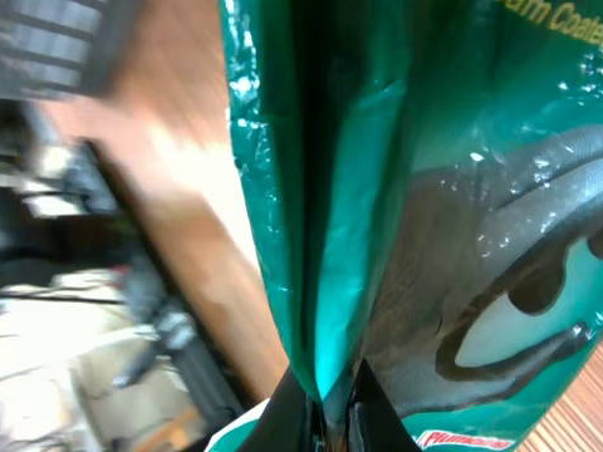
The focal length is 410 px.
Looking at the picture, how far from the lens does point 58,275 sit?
39.5 centimetres

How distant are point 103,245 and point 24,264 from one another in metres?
0.082

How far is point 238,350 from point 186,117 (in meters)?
0.243

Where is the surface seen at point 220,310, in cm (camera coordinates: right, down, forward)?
(-8.0, 8.5, 41.6)

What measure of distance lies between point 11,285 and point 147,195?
15.7 centimetres

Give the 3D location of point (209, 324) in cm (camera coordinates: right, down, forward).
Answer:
(-9.4, 10.1, 42.7)

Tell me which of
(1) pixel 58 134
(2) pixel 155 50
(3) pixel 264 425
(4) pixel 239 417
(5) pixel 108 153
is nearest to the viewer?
(3) pixel 264 425

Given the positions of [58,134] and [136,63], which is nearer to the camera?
[136,63]

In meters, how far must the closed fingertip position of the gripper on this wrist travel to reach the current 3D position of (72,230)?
0.405

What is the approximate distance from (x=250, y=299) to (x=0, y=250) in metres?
0.210

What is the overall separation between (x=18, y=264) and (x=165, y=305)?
13.1cm

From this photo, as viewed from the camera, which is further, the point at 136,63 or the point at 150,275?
the point at 136,63

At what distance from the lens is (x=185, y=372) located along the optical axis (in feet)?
1.384

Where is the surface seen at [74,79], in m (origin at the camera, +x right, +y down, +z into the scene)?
(-0.256, -0.166, 0.478)

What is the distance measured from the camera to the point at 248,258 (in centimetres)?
38.8

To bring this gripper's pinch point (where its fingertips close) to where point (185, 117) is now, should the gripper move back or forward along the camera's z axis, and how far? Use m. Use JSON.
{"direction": "forward", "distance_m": 0.336}

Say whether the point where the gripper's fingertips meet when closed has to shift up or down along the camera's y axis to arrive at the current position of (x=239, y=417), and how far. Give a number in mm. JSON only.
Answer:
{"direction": "down", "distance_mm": 143}

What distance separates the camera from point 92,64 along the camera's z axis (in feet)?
1.569

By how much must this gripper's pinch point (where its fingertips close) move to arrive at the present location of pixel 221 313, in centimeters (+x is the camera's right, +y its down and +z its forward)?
(-8.6, 5.3, 32.0)

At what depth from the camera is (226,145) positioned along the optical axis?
0.397 m

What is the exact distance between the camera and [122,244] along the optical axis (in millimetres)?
457

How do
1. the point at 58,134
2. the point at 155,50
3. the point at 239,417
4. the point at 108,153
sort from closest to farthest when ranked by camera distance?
the point at 239,417
the point at 155,50
the point at 108,153
the point at 58,134

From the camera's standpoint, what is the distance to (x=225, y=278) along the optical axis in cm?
40.9

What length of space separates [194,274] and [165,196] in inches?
3.68

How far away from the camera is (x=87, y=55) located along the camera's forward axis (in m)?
0.466

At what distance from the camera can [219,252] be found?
413 millimetres

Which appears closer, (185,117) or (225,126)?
(225,126)
